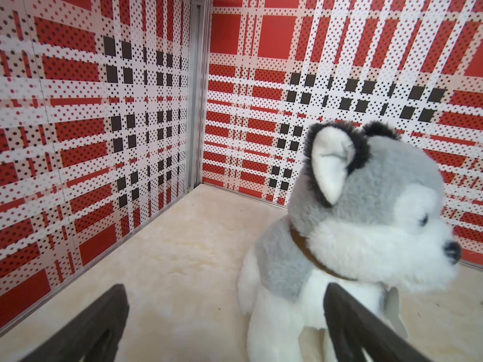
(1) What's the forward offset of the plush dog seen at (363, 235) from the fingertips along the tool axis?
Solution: 0.043 m
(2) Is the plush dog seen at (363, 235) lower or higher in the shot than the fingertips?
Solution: Higher
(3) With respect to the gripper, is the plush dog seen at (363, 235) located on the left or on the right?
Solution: Right
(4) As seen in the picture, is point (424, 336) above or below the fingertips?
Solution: Below
